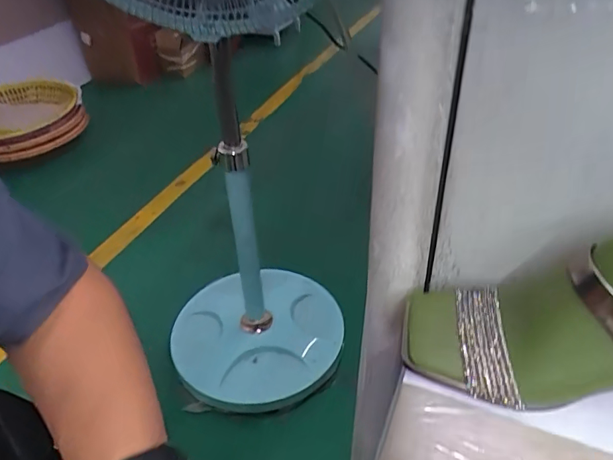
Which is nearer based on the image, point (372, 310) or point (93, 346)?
point (93, 346)

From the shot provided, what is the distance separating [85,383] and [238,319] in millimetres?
995

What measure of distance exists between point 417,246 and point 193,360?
1103 mm

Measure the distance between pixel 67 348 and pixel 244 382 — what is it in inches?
38.09

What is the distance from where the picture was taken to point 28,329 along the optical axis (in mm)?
333

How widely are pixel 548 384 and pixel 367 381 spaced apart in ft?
0.613

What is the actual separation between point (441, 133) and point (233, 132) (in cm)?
72.4

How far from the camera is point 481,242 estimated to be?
0.373 meters

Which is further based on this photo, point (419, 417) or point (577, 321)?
point (419, 417)

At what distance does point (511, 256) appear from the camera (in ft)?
1.214

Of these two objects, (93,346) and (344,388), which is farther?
(344,388)

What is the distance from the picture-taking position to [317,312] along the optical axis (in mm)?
1331

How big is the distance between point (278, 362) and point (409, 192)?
0.959 metres

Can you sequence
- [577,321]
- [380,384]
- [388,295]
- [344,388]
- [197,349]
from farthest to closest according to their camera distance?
[197,349]
[344,388]
[380,384]
[388,295]
[577,321]

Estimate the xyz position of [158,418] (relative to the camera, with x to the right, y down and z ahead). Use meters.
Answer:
(-0.099, 0.126, 0.321)

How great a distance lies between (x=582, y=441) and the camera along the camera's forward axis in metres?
0.312

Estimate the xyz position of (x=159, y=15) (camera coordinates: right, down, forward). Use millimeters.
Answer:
(-215, -314, 702)

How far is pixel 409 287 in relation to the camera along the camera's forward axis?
0.404 meters

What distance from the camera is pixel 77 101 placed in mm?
2552

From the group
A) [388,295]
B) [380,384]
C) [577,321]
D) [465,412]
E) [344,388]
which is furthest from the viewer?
[344,388]

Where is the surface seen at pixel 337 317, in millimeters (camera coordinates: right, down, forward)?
(86, 240, 1318)

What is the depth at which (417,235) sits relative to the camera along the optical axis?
0.367 m

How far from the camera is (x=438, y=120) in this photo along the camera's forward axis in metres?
0.309
